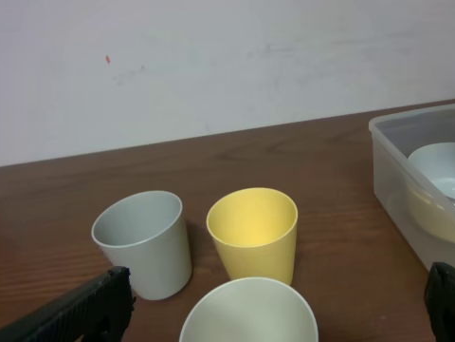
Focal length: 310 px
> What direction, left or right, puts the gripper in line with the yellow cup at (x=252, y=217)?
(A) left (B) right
A
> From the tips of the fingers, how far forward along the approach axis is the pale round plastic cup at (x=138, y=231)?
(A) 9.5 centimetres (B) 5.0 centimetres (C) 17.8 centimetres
C
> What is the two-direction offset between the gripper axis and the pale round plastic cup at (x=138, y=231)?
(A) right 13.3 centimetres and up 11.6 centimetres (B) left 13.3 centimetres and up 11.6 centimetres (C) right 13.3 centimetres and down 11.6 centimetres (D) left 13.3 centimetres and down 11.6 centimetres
D
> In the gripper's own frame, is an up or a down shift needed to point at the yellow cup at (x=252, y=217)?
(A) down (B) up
A
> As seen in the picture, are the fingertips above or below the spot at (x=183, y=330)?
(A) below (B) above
B
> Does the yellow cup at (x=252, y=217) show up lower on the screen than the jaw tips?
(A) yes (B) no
B
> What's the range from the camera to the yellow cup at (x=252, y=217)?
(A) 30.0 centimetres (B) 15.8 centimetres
A
